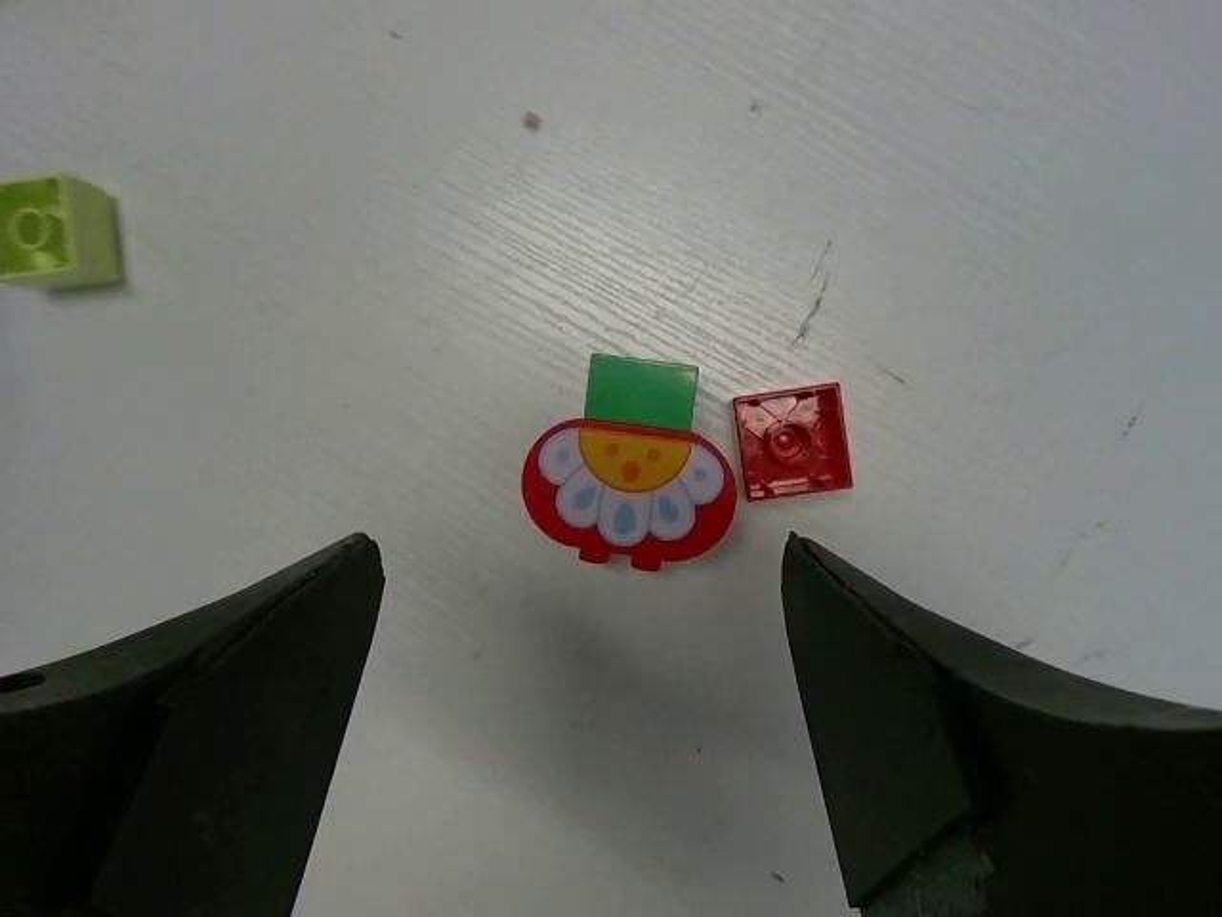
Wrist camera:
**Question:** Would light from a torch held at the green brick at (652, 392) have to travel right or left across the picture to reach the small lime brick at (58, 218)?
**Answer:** left

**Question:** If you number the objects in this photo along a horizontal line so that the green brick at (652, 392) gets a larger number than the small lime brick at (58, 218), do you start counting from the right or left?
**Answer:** left

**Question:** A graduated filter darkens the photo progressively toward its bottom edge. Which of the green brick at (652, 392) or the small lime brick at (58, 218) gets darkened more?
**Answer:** the green brick

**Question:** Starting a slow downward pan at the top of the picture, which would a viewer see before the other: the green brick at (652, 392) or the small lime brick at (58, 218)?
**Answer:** the small lime brick

